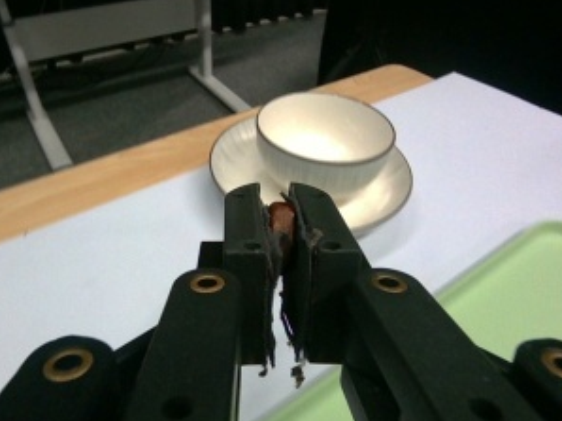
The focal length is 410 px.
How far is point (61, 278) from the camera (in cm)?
30.4
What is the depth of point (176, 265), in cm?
31.7
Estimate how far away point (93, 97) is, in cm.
180.3
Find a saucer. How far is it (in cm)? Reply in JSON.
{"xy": [378, 201], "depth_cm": 34.7}
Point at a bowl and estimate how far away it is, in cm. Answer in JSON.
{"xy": [325, 134], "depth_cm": 37.7}
